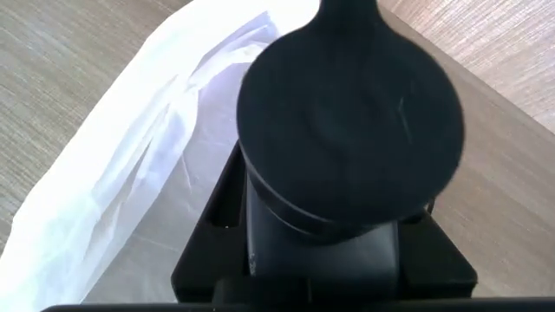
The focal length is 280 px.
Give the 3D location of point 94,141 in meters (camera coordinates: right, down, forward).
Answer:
(-0.136, -0.009, 0.209)

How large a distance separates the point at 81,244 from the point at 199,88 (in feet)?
0.485

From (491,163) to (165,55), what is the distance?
1.130ft

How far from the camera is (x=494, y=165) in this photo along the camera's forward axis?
0.304 metres

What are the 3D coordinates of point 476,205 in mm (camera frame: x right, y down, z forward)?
(207, 55, 290)

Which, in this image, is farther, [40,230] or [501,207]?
[501,207]

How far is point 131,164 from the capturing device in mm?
215

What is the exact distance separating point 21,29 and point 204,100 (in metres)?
0.157

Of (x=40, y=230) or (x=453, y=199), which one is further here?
(x=453, y=199)

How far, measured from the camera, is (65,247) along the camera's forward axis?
19.4 centimetres

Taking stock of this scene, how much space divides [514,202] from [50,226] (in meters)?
0.424

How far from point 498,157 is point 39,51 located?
45.2cm

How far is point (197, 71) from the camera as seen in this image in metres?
0.243

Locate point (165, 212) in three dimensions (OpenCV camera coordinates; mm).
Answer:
(-88, 47, 222)

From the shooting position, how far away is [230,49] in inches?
10.13

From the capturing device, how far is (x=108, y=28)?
247 millimetres

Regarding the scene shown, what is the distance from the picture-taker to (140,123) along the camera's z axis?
0.220m

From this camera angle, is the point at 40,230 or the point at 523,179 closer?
the point at 40,230

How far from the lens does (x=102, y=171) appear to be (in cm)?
20.8

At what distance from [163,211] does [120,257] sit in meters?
0.045

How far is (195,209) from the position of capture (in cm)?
22.6
